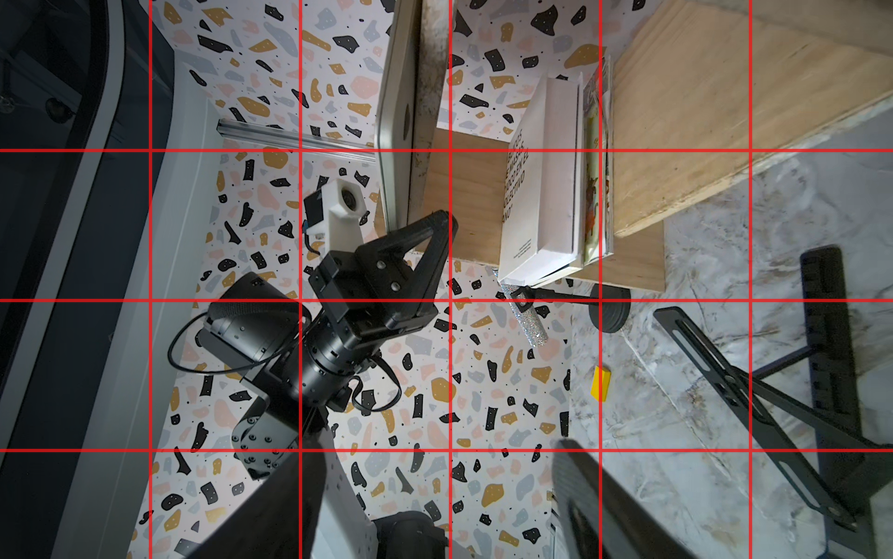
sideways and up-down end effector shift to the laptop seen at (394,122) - left 24mm / up 83mm
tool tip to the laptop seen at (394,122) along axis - 106mm
